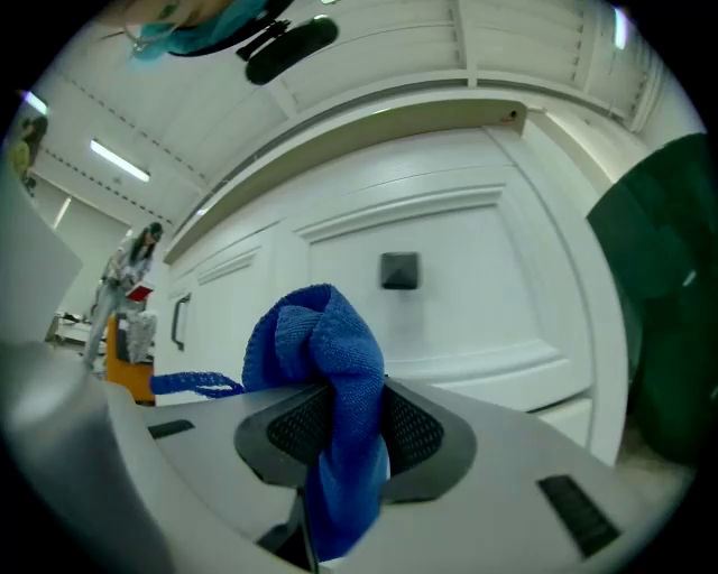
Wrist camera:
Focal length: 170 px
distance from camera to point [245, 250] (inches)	8.8
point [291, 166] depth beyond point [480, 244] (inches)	3.8
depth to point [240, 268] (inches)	8.8
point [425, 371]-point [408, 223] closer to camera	point [425, 371]
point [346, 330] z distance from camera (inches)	3.7
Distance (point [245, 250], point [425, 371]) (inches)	10.7
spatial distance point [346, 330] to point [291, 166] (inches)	10.6
